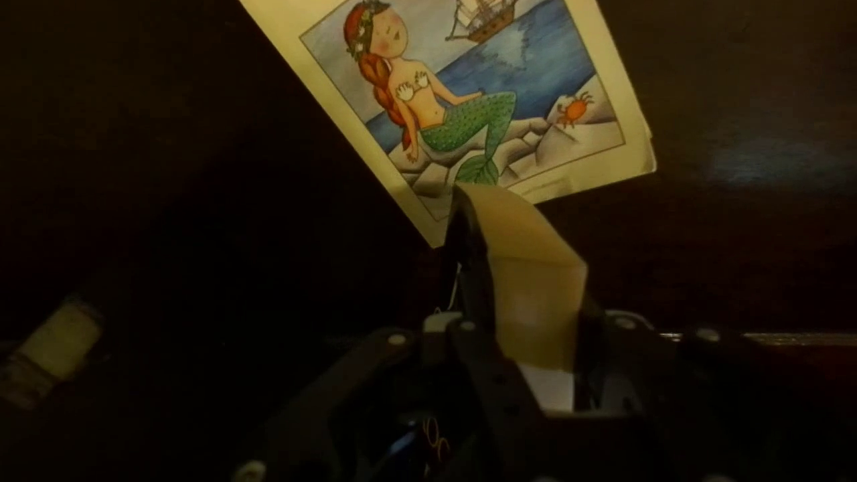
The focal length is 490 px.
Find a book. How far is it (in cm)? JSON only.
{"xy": [471, 91], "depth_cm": 23.1}
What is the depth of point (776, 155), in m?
0.271
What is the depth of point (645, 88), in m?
0.254
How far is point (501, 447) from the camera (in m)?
0.076
